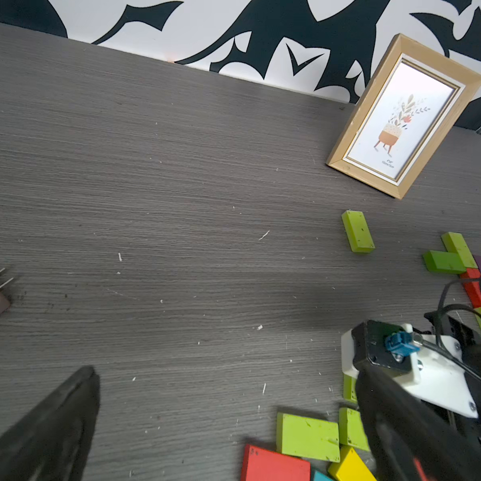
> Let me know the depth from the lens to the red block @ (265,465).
approx. 23.4 centimeters
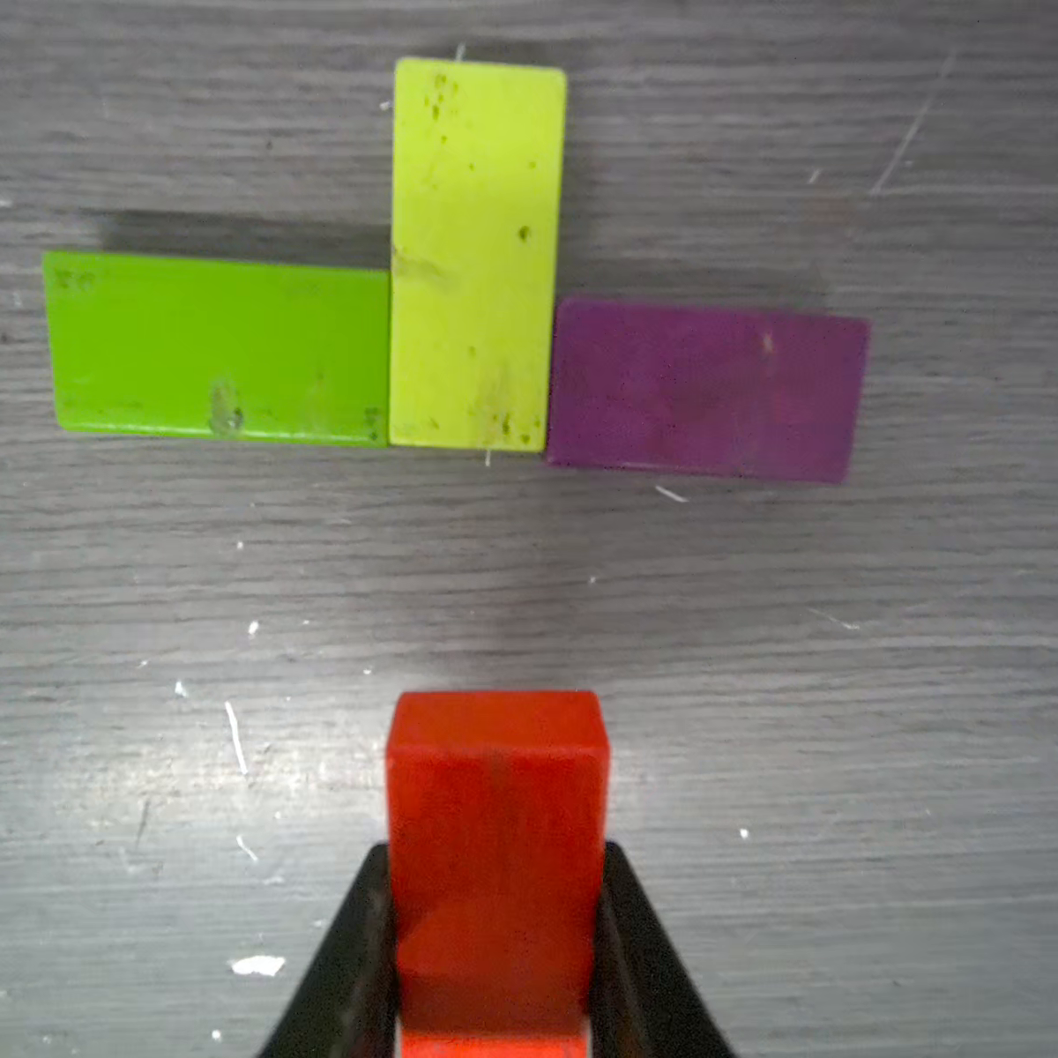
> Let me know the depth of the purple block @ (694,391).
approx. 10.6 centimeters
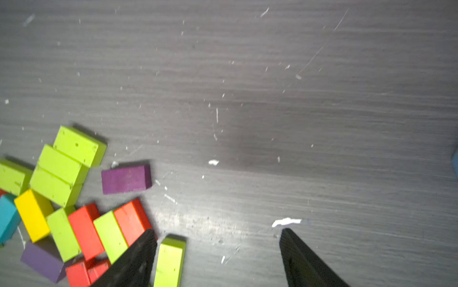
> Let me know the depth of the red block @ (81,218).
approx. 20.4 centimeters
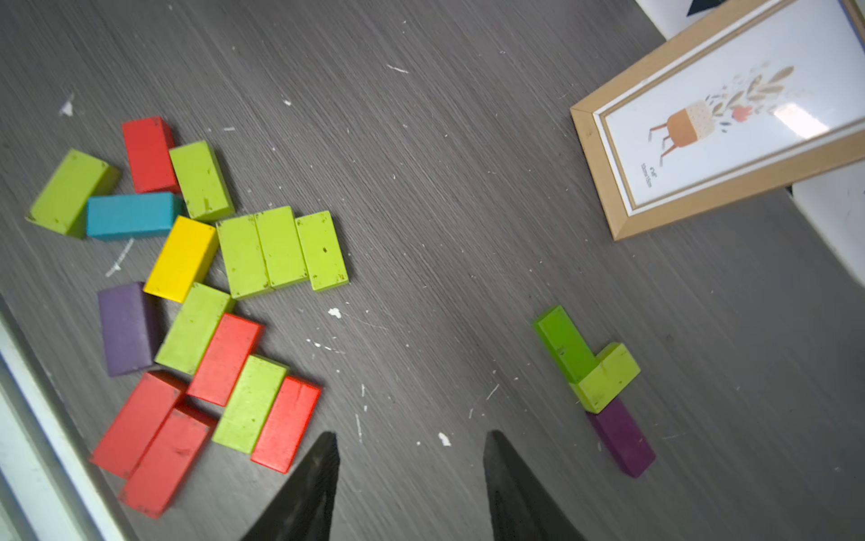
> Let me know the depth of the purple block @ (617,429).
approx. 25.6 centimeters
